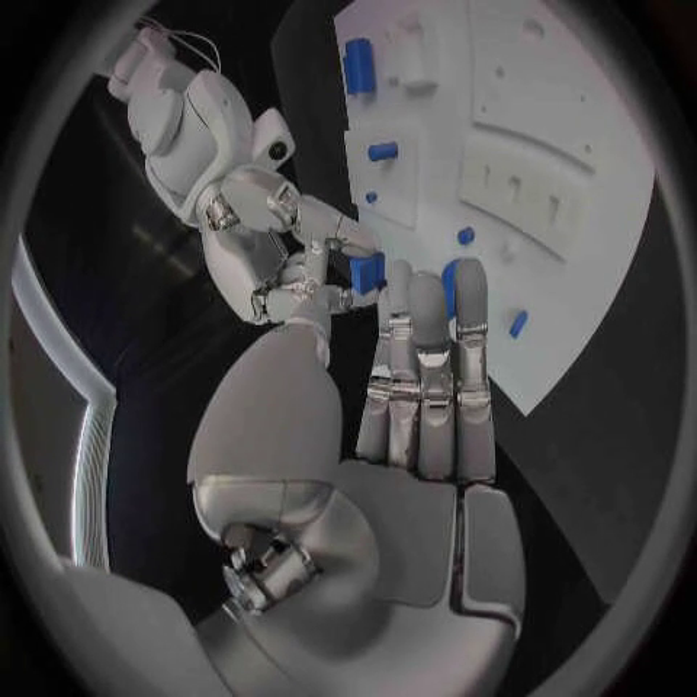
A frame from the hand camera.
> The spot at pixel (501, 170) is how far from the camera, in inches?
4.4 inches
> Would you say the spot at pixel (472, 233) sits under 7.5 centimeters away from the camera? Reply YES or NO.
NO
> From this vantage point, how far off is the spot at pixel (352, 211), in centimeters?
37.2 centimeters
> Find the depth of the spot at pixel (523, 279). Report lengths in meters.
0.143 meters
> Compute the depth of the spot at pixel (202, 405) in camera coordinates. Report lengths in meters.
0.722 meters
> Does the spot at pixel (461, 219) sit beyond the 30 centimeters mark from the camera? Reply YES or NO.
NO
